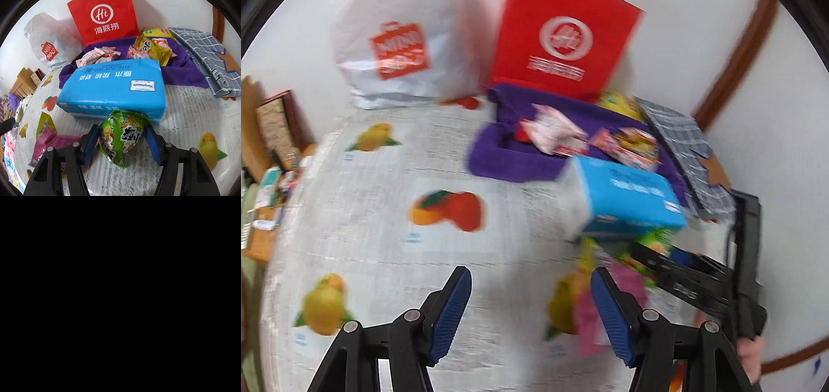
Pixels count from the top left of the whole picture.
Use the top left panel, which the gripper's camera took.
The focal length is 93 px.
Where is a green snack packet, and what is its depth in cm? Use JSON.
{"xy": [122, 135], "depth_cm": 8.5}
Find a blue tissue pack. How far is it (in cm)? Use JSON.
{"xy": [114, 87], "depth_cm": 10.3}
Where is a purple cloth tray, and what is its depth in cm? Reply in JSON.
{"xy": [185, 70], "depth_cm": 13.2}
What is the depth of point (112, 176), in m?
0.09
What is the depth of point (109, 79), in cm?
11.1
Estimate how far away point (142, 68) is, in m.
0.11
